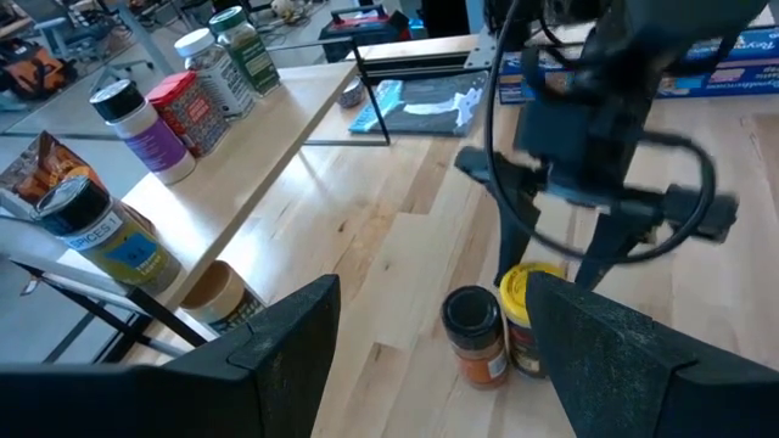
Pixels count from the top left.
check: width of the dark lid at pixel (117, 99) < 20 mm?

No

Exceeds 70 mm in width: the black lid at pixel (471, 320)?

No

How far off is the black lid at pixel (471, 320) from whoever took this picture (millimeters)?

Roughly 290 mm

